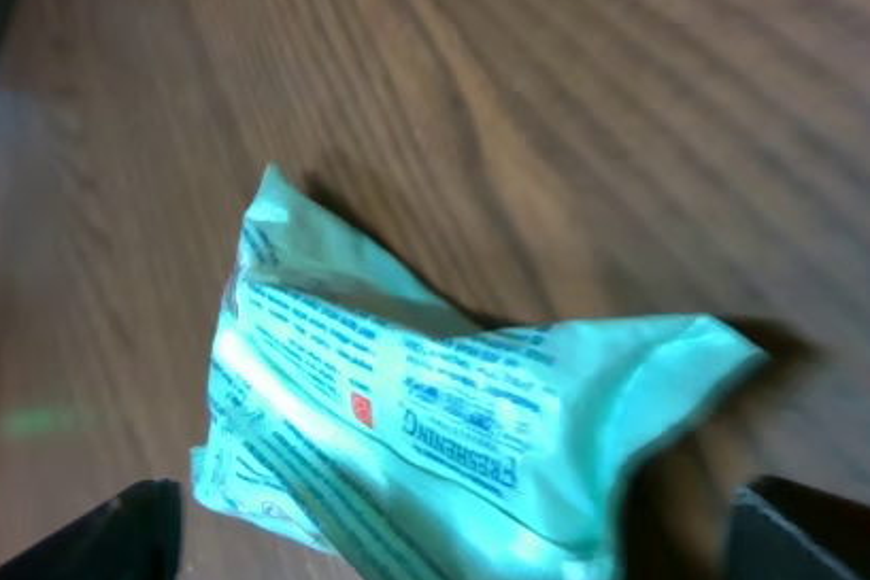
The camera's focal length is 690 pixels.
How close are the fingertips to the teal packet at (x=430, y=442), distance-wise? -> 1.9 centimeters
